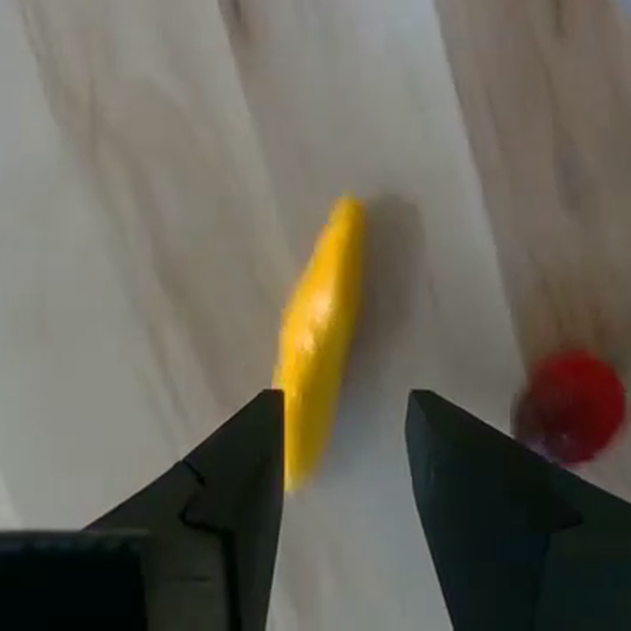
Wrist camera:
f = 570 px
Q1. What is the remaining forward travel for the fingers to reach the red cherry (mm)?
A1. 11 millimeters.

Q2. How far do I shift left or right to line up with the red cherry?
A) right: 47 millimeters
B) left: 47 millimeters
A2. A

